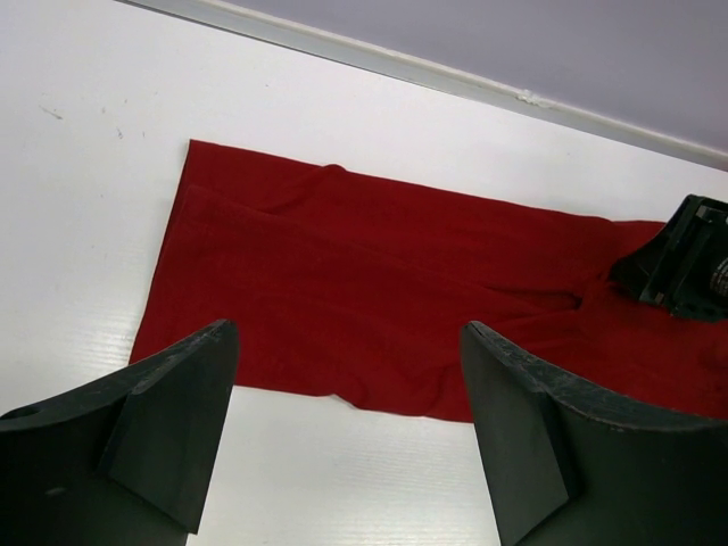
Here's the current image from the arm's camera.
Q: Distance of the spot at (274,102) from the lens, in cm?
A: 43.7 centimeters
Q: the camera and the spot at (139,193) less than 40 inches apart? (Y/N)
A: Y
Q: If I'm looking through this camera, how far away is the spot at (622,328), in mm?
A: 468 millimeters
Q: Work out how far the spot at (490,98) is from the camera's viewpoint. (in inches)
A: 20.2 inches
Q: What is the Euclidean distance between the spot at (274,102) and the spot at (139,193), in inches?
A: 6.1 inches
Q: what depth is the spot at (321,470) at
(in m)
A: 0.369 meters
